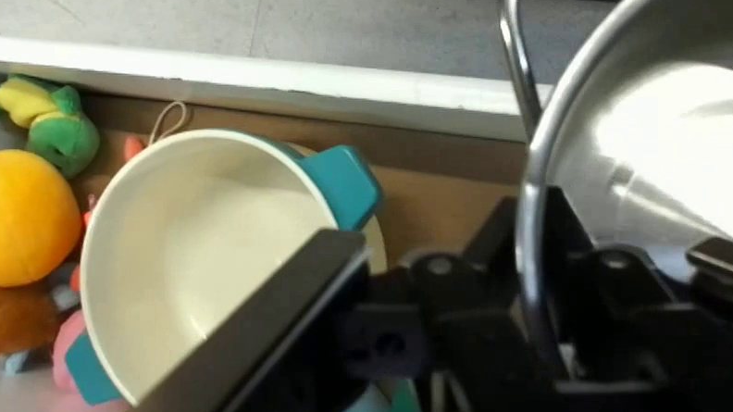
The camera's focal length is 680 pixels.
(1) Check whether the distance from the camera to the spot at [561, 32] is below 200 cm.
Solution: yes
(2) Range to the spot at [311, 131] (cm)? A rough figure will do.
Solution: 33 cm
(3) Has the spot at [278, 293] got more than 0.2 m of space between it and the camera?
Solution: no
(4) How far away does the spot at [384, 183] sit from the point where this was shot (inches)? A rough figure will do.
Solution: 13 in
